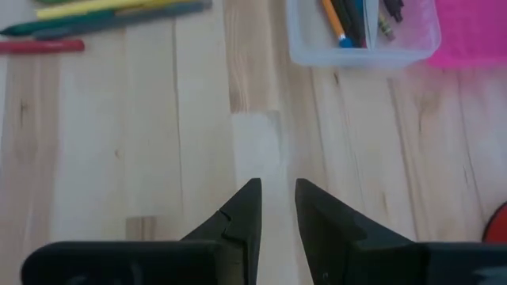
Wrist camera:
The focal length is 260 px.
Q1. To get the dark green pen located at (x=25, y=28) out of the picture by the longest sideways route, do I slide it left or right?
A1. right

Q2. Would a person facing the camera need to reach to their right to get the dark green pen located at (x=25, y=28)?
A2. yes

